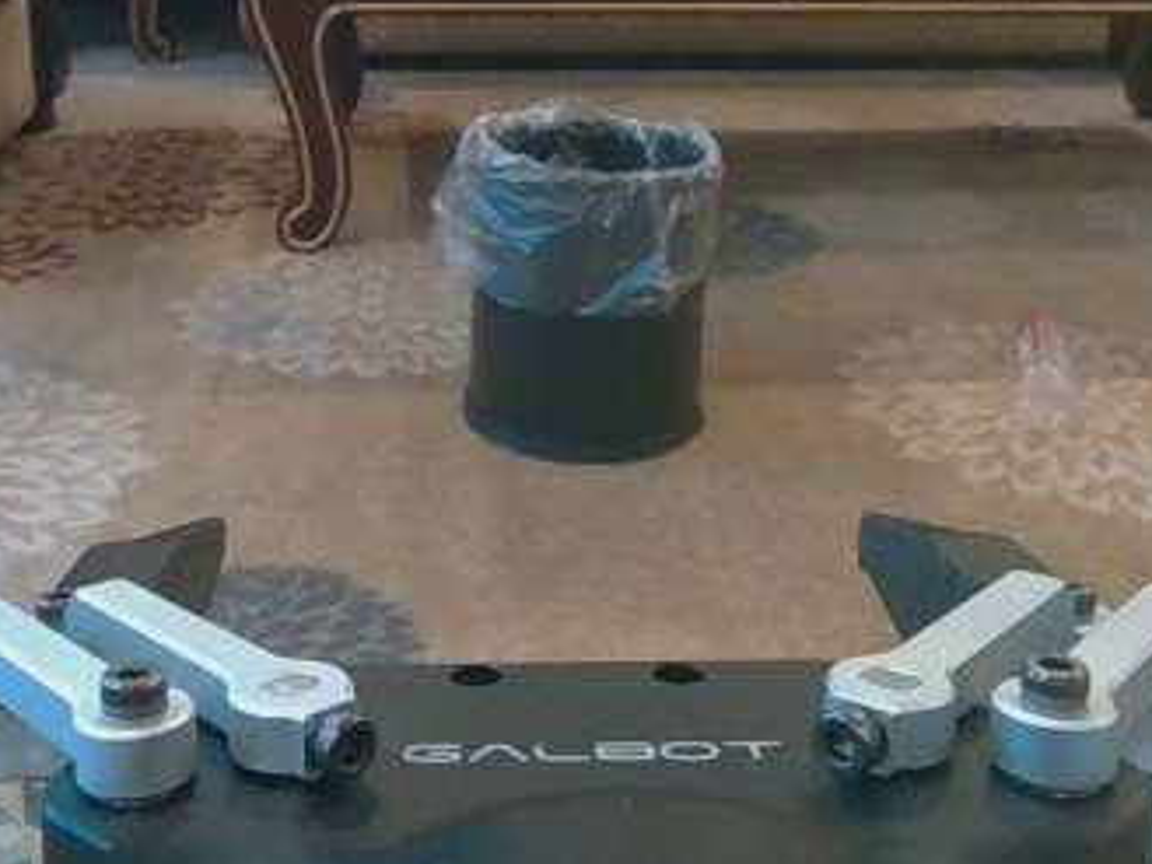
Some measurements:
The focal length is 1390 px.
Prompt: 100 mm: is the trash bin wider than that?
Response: yep

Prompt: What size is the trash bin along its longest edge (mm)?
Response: 329

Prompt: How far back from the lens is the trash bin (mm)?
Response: 1161

